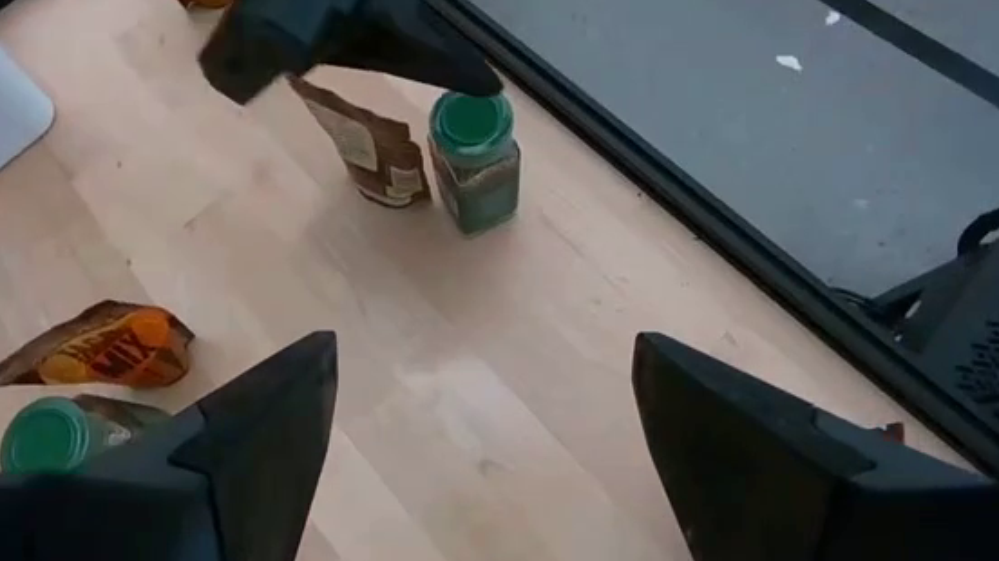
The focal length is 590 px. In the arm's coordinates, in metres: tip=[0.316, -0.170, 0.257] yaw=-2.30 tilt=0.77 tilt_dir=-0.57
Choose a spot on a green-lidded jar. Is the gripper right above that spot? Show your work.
Green-lidded jar: pixel (473, 142)
Going straight down, the gripper lands at: (517, 450)
Error right in the picture ≈ -0.012 m
Error up in the picture ≈ 0.145 m
Picture right, in the arm's axes = (cos(yaw), sin(yaw)) = (cos(-2.30), sin(-2.30)) = (-0.666, -0.746)
Picture up, in the arm's axes = (-sin(yaw), cos(yaw)) = (0.746, -0.666)
Move = error right × picture right + error up × picture up = -0.012 × (-0.666, -0.746) + 0.145 × (0.746, -0.666) = (0.116, -0.088) m
New position = tip + move = (0.316, -0.170) + (0.116, -0.088) = (0.432, -0.258) m
Distance to move = √(0.116² + (-0.088)²) = 0.146 m
Lined up (within 0.02 m)? 0.146 ≥ 0.02, so no
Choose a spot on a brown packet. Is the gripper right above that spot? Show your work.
Brown packet: pixel (120, 346)
Going straight down, the gripper lands at: (517, 450)
Error right in the picture ≈ -0.228 m
Error up in the picture ≈ 0.057 m
Picture right, in the arm's axes = (cos(yaw), sin(yaw)) = (cos(-2.30), sin(-2.30)) = (-0.666, -0.746)
Picture up, in the arm's axes = (-sin(yaw), cos(yaw)) = (0.746, -0.666)
Move = error right × picture right + error up × picture up = -0.228 × (-0.666, -0.746) + 0.057 × (0.746, -0.666) = (0.194, 0.132) m
New position = tip + move = (0.316, -0.170) + (0.194, 0.132) = (0.510, -0.038) m
Distance to move = √(0.194² + 0.132²) = 0.235 m
Lined up (within 0.02 m)? 0.235 ≥ 0.02, so no
